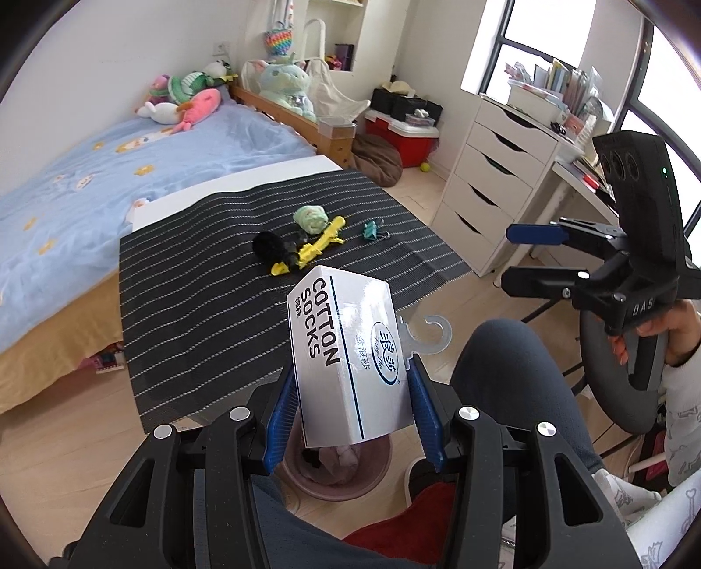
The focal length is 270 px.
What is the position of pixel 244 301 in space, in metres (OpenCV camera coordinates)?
(-0.111, 0.005, 0.258)

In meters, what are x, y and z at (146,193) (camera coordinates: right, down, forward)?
(-0.471, -0.234, 0.445)

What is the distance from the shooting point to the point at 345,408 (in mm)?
78

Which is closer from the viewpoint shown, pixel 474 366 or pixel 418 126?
pixel 474 366

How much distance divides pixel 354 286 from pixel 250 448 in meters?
0.069

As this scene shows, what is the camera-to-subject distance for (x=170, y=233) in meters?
0.308

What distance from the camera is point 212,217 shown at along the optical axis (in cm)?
32.8

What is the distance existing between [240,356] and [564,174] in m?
0.981

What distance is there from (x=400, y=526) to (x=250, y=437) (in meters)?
0.372

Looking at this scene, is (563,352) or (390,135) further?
(390,135)

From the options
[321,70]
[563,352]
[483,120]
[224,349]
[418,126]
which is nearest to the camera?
[224,349]

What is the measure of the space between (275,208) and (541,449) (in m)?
0.393

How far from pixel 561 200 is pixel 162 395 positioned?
1.114 m

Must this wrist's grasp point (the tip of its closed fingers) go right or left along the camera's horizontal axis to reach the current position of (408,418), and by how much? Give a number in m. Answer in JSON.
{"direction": "right", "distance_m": 0.021}

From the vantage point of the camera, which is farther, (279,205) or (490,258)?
(490,258)

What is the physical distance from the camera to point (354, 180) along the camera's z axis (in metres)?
0.453

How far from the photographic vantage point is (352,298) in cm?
10.1

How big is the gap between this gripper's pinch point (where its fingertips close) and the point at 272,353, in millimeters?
125

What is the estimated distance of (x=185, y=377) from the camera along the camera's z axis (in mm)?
203

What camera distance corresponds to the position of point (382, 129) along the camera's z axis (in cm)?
143.9

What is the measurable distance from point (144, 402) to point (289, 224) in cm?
27.9

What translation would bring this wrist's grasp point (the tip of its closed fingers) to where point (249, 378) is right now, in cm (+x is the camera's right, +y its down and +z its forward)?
(-9.0, 3.6, 8.2)

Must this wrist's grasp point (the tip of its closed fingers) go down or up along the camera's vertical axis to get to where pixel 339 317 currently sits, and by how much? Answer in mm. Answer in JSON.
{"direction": "up", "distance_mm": 27}

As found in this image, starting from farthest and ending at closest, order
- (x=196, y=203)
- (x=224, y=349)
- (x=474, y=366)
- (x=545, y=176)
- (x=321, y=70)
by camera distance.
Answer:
(x=321, y=70) → (x=545, y=176) → (x=196, y=203) → (x=474, y=366) → (x=224, y=349)

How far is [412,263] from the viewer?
13.29 inches

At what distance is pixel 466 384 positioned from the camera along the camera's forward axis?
320 millimetres

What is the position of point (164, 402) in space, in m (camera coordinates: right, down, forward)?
(-0.170, 0.096, 0.185)
